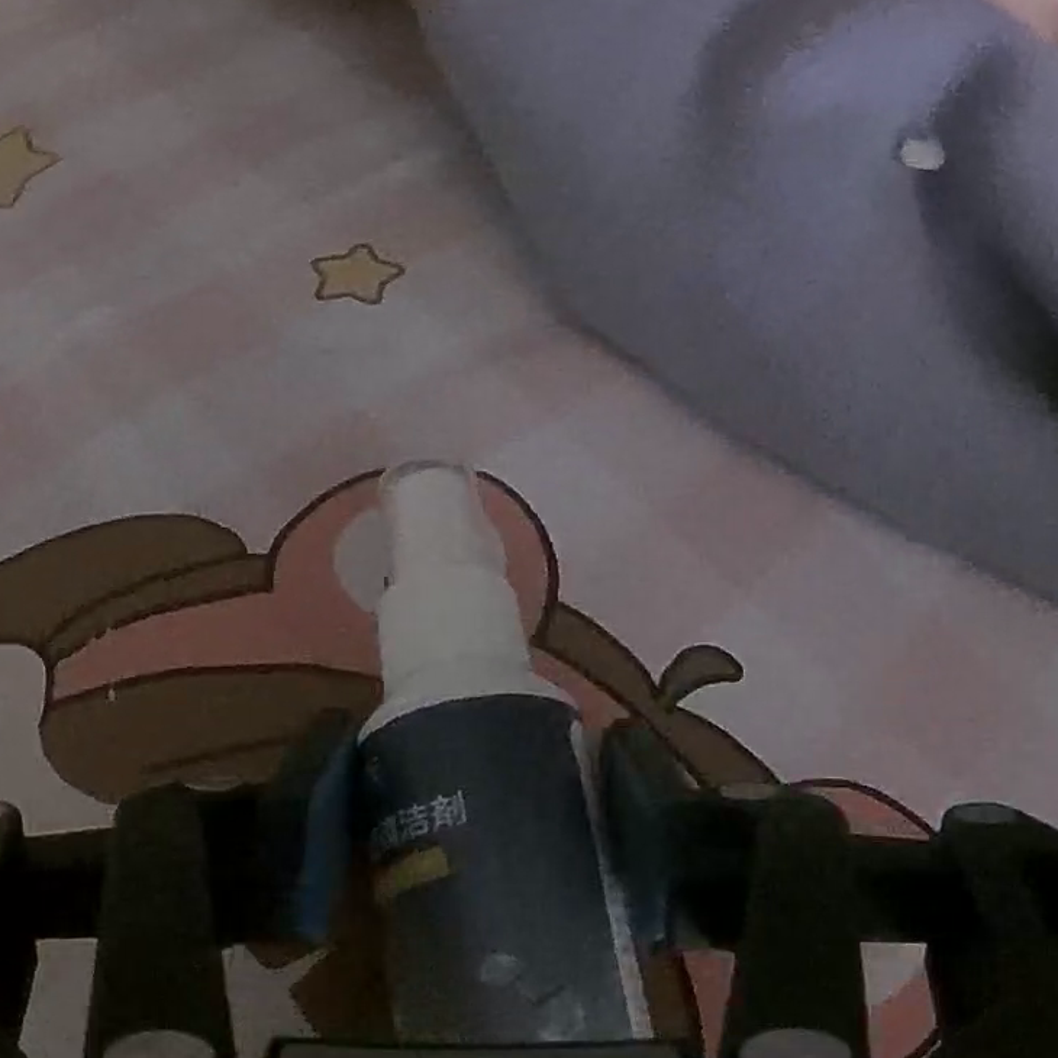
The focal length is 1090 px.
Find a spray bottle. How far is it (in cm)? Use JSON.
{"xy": [507, 944], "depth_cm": 10.7}
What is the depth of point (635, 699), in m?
0.176
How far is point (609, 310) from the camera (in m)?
0.207
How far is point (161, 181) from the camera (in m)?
0.255
